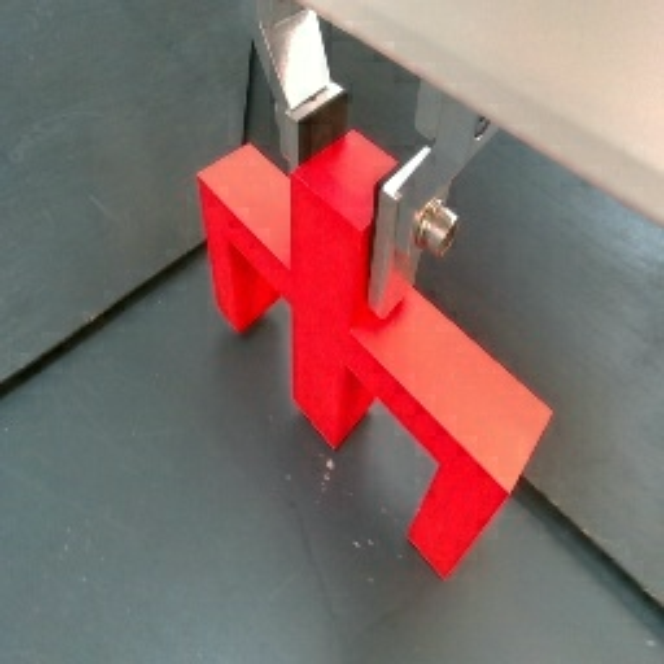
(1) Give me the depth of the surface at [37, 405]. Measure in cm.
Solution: 21.0 cm
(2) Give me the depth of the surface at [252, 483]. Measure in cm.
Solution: 19.1 cm
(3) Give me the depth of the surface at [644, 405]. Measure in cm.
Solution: 16.5 cm
